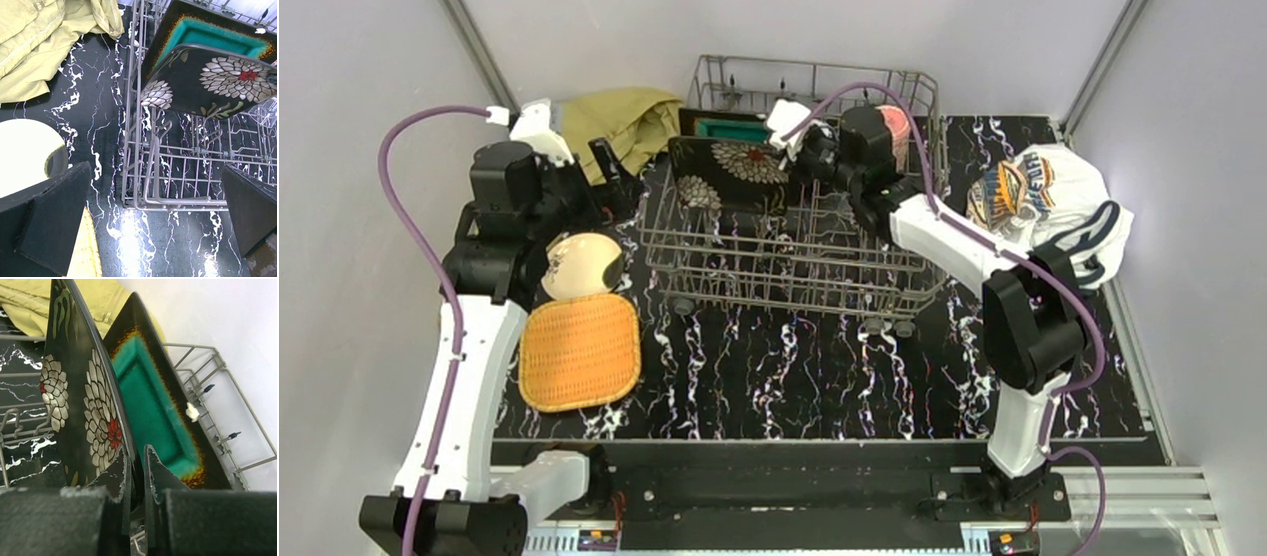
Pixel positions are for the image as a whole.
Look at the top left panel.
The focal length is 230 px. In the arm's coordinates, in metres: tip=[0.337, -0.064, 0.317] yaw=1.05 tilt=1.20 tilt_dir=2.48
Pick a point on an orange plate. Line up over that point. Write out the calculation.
Orange plate: pixel (88, 245)
Going straight down, the gripper lands at: (104, 197)
Gap right in the image ≈ -0.021 m
Gap up in the image ≈ -0.081 m
Image right, in the arm's axes = (cos(yaw), sin(yaw)) = (cos(1.05), sin(1.05)) = (0.498, 0.867)
Image up, in the arm's axes = (-sin(yaw), cos(yaw)) = (-0.867, 0.498)
Move = gap right · image right + gap up · image up = -0.021 · (0.498, 0.867) + (-0.081) · (-0.867, 0.498) = (0.060, -0.059) m
Goal = tip + move = (0.337, -0.064) + (0.060, -0.059) = (0.397, -0.123) m
Length of the move = √(0.060² + (-0.059)²) = 0.084 m
Lined up to begin with (within 0.02 m)? 0.084 ≥ 0.02, so no
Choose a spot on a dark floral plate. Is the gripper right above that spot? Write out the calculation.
Dark floral plate: pixel (217, 81)
Going straight down, the gripper lands at: (104, 197)
Gap right in the image ≈ 0.130 m
Gap up in the image ≈ 0.160 m
Image right, in the arm's axes = (cos(yaw), sin(yaw)) = (cos(1.05), sin(1.05)) = (0.498, 0.867)
Image up, in the arm's axes = (-sin(yaw), cos(yaw)) = (-0.867, 0.498)
Move = gap right · image right + gap up · image up = 0.130 · (0.498, 0.867) + 0.160 · (-0.867, 0.498) = (-0.074, 0.192) m
Goal = tip + move = (0.337, -0.064) + (-0.074, 0.192) = (0.263, 0.128) m
Length of the move = √((-0.074)² + 0.192²) = 0.206 m
Lined up (within 0.02 m)? 0.206 ≥ 0.02, so no
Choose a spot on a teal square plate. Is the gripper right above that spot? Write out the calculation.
Teal square plate: pixel (217, 35)
Going straight down, the gripper lands at: (104, 197)
Gap right in the image ≈ 0.123 m
Gap up in the image ≈ 0.224 m
Image right, in the arm's axes = (cos(yaw), sin(yaw)) = (cos(1.05), sin(1.05)) = (0.498, 0.867)
Image up, in the arm's axes = (-sin(yaw), cos(yaw)) = (-0.867, 0.498)
Move = gap right · image right + gap up · image up = 0.123 · (0.498, 0.867) + 0.224 · (-0.867, 0.498) = (-0.133, 0.218) m
Goal = tip + move = (0.337, -0.064) + (-0.133, 0.218) = (0.204, 0.154) m
Length of the move = √((-0.133)² + 0.218²) = 0.255 m
Lined up (within 0.02 m)? 0.255 ≥ 0.02, so no
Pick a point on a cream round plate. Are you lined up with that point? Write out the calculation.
Cream round plate: pixel (10, 156)
Going straight down, the gripper lands at: (104, 197)
Gap right in the image ≈ -0.165 m
Gap up in the image ≈ 0.062 m
Image right, in the arm's axes = (cos(yaw), sin(yaw)) = (cos(1.05), sin(1.05)) = (0.498, 0.867)
Image up, in the arm's axes = (-sin(yaw), cos(yaw)) = (-0.867, 0.498)
Move = gap right · image right + gap up · image up = -0.165 · (0.498, 0.867) + 0.062 · (-0.867, 0.498) = (-0.136, -0.112) m
Goal = tip + move = (0.337, -0.064) + (-0.136, -0.112) = (0.201, -0.176) m
Length of the move = √((-0.136)² + (-0.112)²) = 0.176 m
Lined up (within 0.02 m)? 0.176 ≥ 0.02, so no
